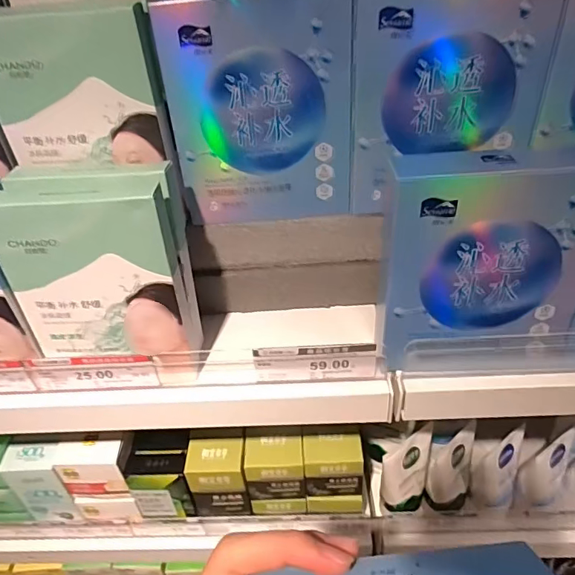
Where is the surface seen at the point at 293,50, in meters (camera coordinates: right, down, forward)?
(0.004, -0.172, 0.336)

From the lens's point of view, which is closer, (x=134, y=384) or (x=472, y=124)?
(x=472, y=124)

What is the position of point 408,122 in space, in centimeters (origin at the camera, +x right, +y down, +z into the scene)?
(9.4, -12.8, 36.3)

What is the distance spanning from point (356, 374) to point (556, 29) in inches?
11.36

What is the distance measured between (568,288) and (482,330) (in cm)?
6.6

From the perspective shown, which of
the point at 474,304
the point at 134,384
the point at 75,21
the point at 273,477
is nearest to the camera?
the point at 75,21

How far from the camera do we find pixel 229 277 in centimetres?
45.0

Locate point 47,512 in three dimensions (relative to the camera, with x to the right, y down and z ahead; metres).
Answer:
(-0.287, 0.270, 0.556)

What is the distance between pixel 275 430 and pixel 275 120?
0.338 m

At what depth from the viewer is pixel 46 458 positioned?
1.665 ft

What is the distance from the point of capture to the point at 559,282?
34.2cm

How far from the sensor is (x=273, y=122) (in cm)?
36.7

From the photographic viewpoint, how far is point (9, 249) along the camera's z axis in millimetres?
323

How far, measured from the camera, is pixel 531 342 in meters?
0.378

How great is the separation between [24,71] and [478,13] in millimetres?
320

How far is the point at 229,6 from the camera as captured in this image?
31.9 centimetres

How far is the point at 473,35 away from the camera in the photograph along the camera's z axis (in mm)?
327

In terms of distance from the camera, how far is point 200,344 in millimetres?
436

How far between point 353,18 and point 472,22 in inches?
3.17

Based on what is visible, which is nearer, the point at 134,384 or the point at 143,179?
the point at 143,179

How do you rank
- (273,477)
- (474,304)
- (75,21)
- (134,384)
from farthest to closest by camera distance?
1. (273,477)
2. (134,384)
3. (474,304)
4. (75,21)

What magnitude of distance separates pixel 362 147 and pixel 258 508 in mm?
421

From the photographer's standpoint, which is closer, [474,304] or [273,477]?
[474,304]
